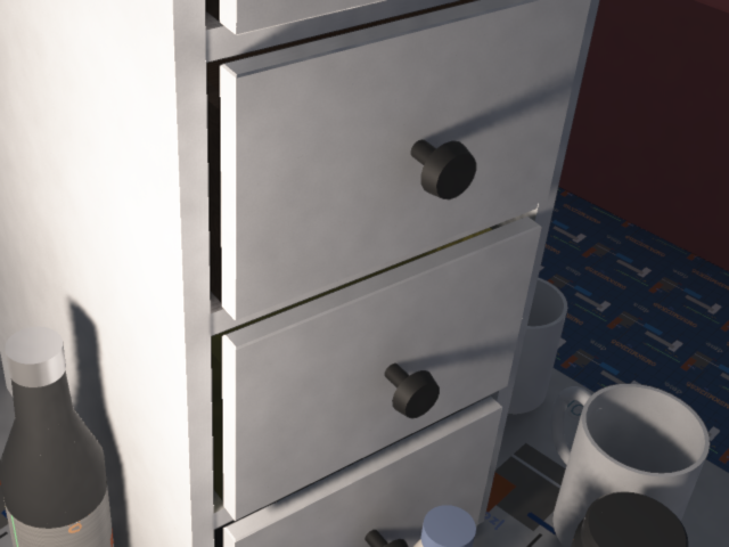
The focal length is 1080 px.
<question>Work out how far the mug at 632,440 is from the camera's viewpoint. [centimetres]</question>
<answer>80.2 centimetres.</answer>
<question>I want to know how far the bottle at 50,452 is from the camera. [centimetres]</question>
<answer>60.3 centimetres.</answer>
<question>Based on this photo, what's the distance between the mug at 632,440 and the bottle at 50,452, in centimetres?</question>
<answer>42.5 centimetres.</answer>
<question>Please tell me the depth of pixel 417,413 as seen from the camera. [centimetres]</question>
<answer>58.3 centimetres.</answer>
